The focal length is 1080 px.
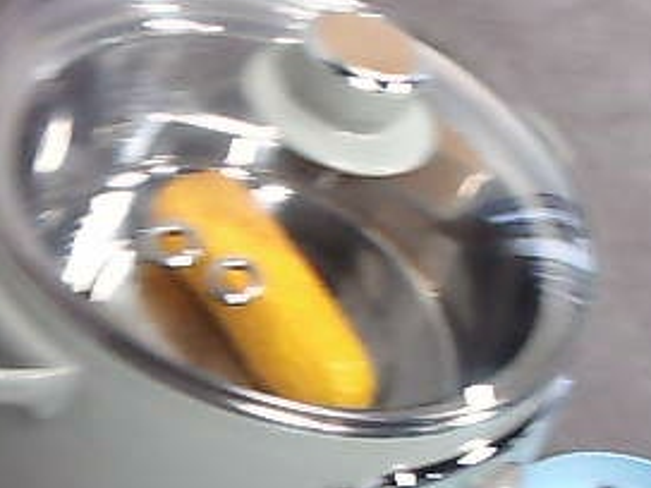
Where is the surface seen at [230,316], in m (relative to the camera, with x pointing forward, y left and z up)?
(0.447, 0.038, -0.030)

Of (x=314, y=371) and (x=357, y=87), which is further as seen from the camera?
(x=314, y=371)

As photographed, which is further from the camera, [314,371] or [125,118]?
[125,118]

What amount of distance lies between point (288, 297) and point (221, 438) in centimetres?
11.4

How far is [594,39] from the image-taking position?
0.88m

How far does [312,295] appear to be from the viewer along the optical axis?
17.32 inches

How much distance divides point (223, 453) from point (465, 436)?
3.01 inches

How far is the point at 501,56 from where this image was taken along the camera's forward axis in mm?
808

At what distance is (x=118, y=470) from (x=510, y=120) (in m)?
0.24

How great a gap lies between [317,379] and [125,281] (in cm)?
10.4

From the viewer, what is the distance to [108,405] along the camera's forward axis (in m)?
0.34

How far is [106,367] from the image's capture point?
0.33 m

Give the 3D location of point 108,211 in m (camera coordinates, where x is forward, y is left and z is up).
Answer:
(0.473, 0.089, 0.013)

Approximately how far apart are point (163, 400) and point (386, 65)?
13.7 cm

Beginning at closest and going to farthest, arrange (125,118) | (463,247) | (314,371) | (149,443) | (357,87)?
(149,443) < (357,87) < (314,371) < (125,118) < (463,247)

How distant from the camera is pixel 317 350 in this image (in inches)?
16.73

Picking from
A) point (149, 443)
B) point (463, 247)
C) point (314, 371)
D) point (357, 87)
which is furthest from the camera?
point (463, 247)

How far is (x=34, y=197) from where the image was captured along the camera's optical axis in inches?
15.63

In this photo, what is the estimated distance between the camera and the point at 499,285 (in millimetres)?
470

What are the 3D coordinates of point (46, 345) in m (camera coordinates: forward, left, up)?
(0.336, 0.082, -0.031)

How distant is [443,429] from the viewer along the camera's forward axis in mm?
341

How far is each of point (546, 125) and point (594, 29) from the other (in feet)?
0.57
